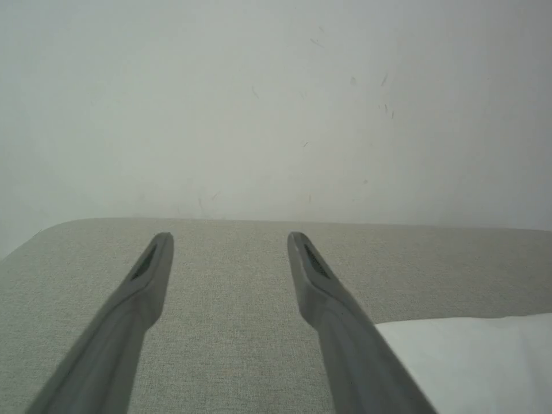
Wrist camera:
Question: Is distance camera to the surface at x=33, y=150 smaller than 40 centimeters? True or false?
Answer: False.

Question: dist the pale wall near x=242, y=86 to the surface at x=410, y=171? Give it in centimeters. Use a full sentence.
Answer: The distance separating the pale wall near x=242, y=86 and the surface at x=410, y=171 is roughly 43.2 centimeters.

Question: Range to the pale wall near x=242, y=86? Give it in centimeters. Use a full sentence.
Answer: From the viewpoint of this photo, the pale wall near x=242, y=86 is 56.8 centimeters away.

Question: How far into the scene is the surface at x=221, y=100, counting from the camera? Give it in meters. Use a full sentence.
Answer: The depth of the surface at x=221, y=100 is 0.575 meters.

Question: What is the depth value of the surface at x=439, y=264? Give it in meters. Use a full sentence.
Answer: The depth of the surface at x=439, y=264 is 0.422 meters.

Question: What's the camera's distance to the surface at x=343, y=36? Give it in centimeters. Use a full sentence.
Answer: Looking through the camera, the surface at x=343, y=36 is about 55.2 centimeters away.

